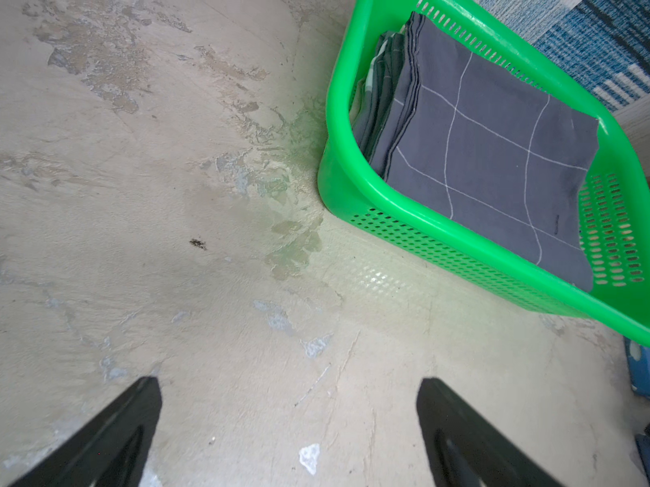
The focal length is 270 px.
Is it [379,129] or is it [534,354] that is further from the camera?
[534,354]

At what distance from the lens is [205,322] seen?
0.620 feet

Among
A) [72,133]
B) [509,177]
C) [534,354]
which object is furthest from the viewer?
[534,354]

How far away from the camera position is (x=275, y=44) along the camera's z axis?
0.965 ft

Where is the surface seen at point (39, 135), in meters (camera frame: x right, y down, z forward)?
(-0.204, -0.072, 0.170)

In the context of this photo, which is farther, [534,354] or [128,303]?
[534,354]

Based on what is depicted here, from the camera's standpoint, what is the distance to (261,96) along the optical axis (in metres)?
0.266

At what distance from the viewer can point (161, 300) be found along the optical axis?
0.180 m

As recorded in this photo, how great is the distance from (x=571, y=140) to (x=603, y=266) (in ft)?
0.434

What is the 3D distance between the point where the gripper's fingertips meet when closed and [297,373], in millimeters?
122

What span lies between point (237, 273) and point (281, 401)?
3.70 inches

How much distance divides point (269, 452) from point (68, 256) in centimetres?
18.3

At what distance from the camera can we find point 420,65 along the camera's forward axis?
0.266 meters

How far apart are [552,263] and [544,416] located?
0.501 ft

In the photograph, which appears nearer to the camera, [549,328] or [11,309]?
[11,309]

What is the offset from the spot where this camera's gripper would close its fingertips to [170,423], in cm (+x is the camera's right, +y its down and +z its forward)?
(-8.7, 5.8, 6.8)

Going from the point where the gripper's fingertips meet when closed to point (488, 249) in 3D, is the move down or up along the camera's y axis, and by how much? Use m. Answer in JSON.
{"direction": "up", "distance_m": 0.045}

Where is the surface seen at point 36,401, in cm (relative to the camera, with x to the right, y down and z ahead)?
(-16.3, 8.4, 13.7)

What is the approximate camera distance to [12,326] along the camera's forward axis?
0.140 m

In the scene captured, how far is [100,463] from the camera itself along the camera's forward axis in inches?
2.30

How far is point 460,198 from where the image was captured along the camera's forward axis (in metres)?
0.254

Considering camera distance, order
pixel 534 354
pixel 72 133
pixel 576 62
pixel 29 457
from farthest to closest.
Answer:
pixel 576 62 > pixel 534 354 > pixel 72 133 > pixel 29 457

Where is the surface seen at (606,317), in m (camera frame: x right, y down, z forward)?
(0.213, 0.053, 0.238)

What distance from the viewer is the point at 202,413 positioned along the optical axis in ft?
0.570

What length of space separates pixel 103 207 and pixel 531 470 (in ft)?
0.797

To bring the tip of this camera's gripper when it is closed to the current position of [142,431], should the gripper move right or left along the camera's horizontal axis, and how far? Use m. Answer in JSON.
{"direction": "left", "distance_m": 0.043}

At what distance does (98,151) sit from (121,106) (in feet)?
0.144
